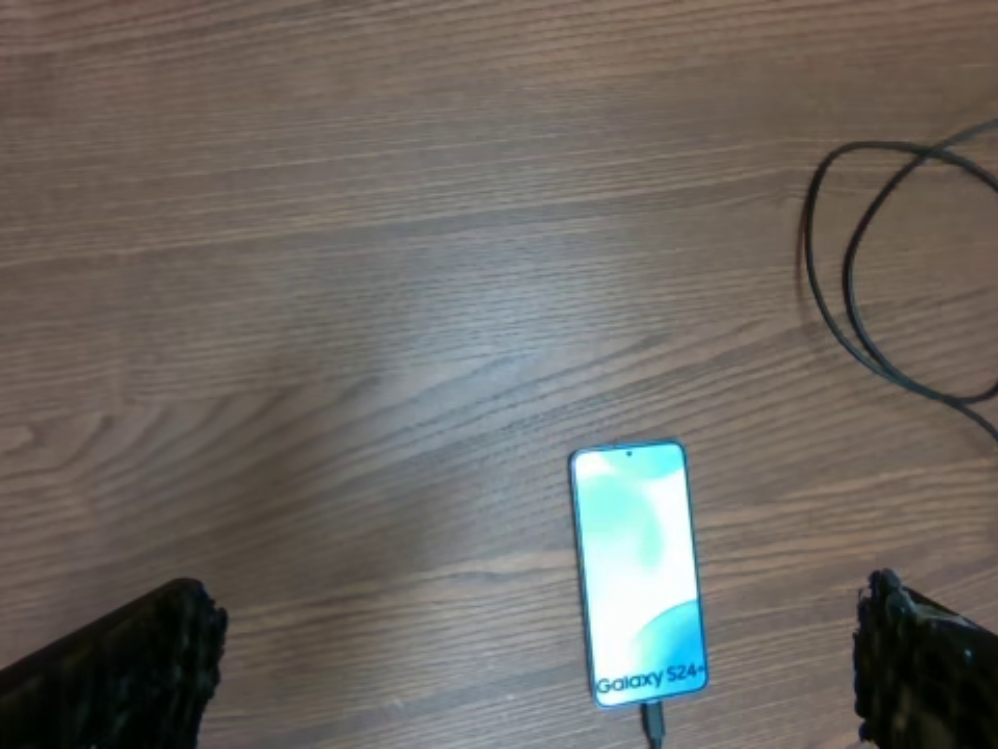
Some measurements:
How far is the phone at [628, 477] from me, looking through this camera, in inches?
The depth is 16.7 in.
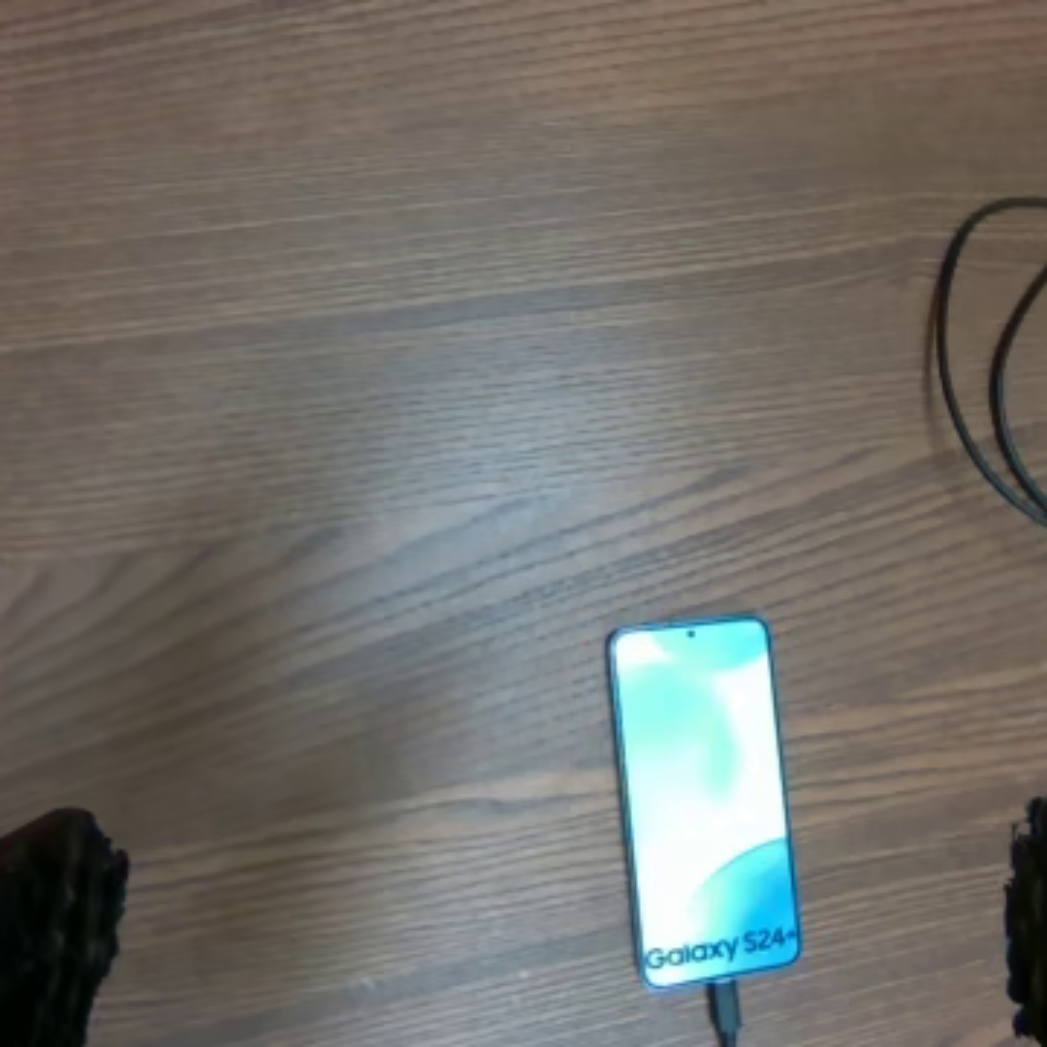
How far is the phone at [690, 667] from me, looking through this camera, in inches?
The depth is 16.7 in.
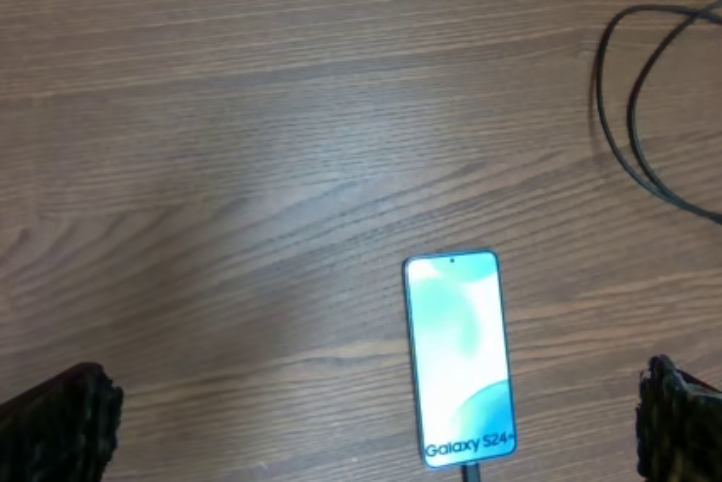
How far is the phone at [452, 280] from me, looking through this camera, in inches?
The depth is 16.7 in.
